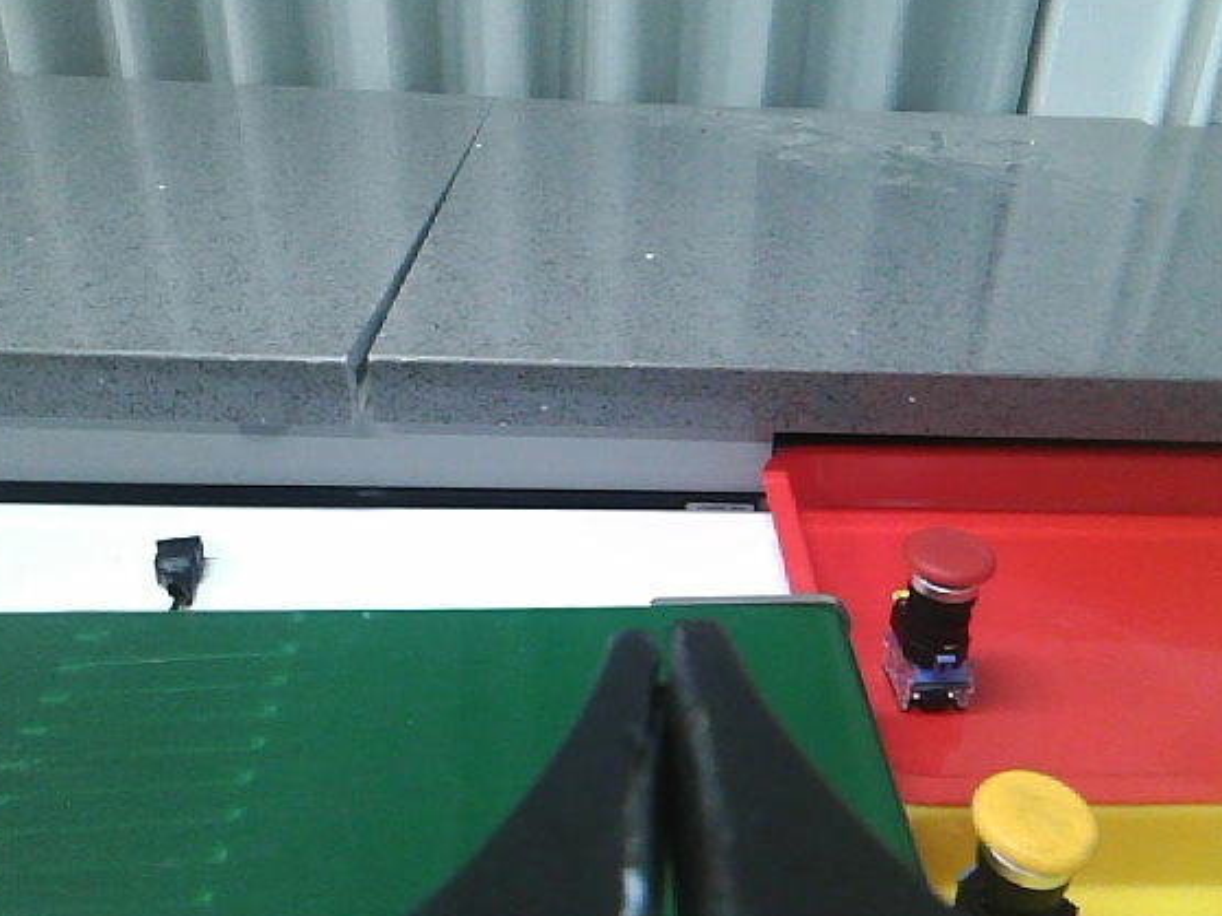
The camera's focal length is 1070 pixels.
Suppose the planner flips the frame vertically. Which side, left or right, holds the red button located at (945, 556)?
Right
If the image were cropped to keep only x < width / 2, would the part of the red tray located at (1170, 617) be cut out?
Yes
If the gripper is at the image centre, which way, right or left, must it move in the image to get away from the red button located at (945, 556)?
Left
